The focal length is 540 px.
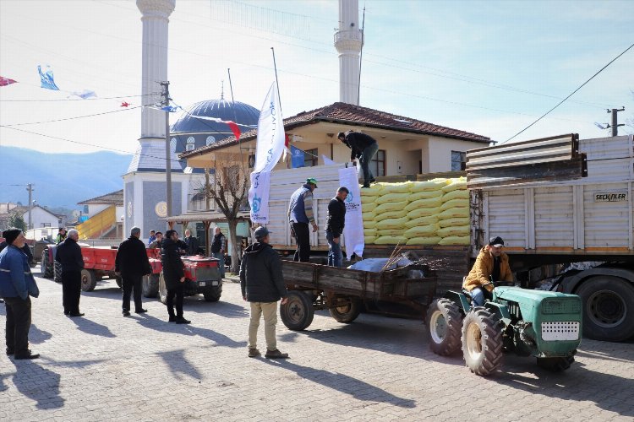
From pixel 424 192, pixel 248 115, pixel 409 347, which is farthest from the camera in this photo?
pixel 248 115

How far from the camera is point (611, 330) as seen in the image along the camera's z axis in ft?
28.1

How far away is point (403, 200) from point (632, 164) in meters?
4.26

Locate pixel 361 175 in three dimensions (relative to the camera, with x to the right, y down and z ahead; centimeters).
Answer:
(111, -90, 1353)

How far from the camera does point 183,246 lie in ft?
42.9

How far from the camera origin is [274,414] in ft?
17.1

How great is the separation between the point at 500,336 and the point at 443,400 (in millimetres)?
1162

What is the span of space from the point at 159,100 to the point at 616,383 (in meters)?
39.4

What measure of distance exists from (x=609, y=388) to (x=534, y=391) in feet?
2.87

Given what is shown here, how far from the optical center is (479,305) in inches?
278

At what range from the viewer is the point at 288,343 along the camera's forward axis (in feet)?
27.8

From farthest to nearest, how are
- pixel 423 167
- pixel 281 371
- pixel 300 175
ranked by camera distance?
pixel 423 167, pixel 300 175, pixel 281 371

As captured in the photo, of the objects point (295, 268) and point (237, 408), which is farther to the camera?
point (295, 268)

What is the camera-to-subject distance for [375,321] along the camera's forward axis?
10.6 metres

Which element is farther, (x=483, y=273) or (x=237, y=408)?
(x=483, y=273)

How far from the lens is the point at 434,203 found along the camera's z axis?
424 inches

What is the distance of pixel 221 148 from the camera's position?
26250 mm

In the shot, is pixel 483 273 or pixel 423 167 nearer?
pixel 483 273

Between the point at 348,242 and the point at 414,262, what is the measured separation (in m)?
3.06

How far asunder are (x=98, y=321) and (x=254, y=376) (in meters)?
5.46

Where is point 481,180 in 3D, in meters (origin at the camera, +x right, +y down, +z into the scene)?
(3.04, -0.57, 10.04)

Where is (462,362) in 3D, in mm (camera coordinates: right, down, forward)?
(1935, 2014, 7203)

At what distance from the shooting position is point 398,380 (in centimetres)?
641
